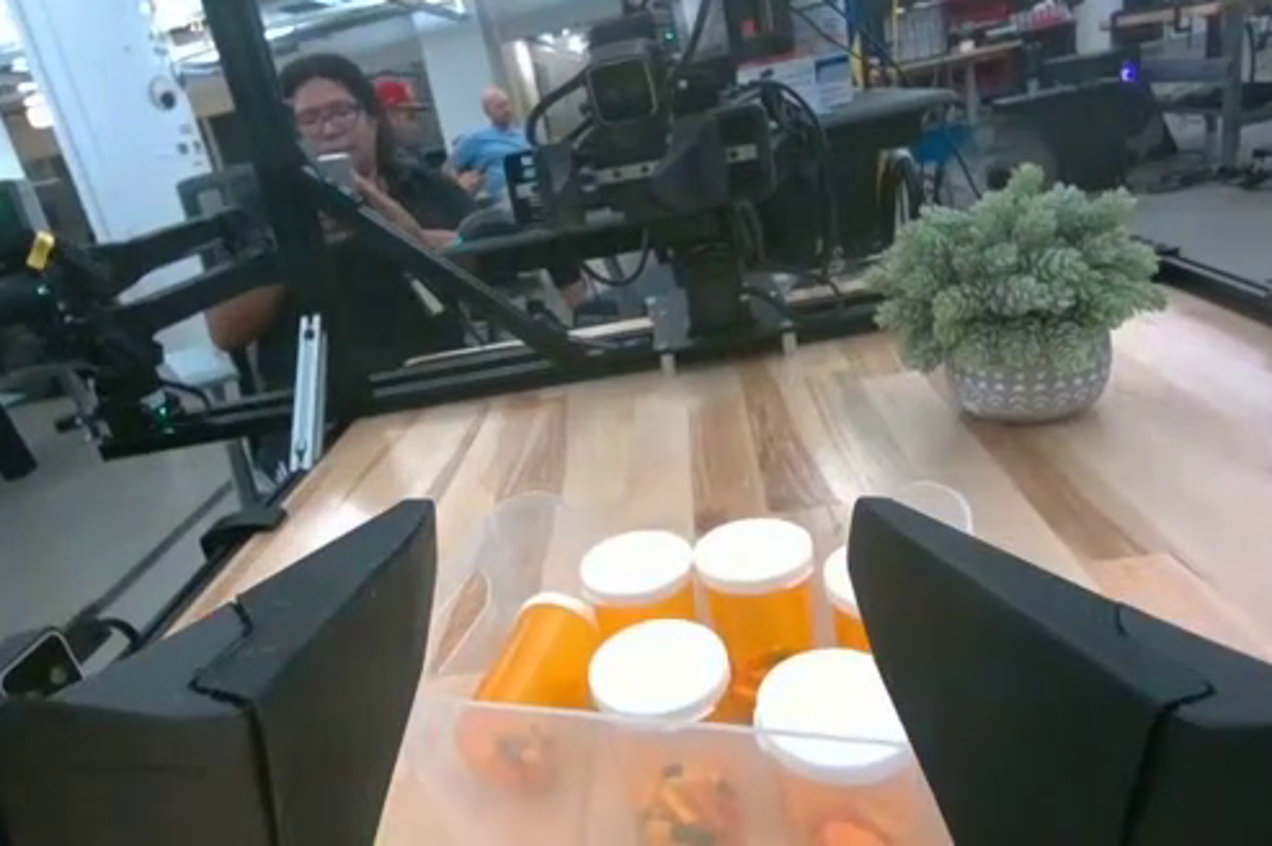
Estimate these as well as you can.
- the white bottle cap located at (754, 553) width (real): 43 millimetres
- lens-to-white bottle cap located at (754, 553) distance: 319 millimetres
